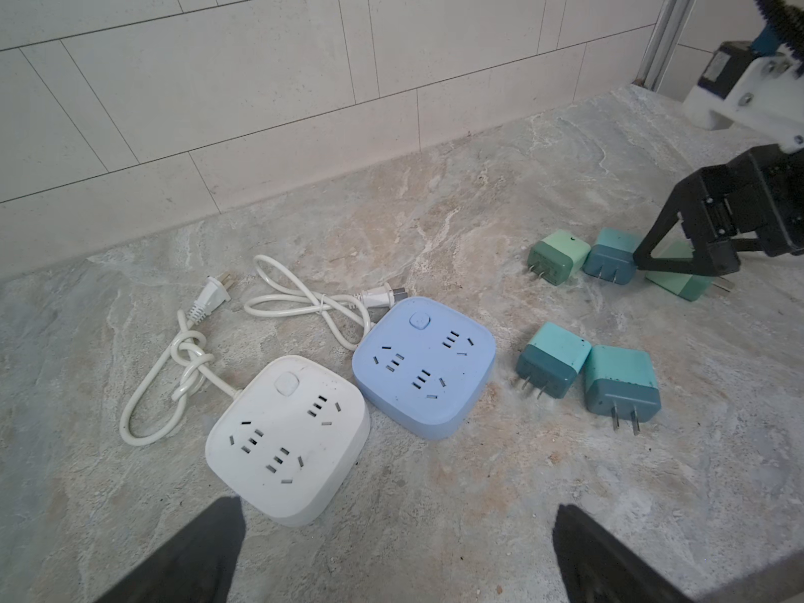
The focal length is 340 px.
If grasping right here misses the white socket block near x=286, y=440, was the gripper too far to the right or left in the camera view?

right

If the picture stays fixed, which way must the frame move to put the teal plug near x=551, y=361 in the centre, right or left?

right

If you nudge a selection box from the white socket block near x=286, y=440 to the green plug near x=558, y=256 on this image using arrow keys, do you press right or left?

right

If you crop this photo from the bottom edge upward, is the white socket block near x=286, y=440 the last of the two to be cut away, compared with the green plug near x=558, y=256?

no

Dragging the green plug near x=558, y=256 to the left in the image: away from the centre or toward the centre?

toward the centre

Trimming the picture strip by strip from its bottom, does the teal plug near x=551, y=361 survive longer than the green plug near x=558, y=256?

no

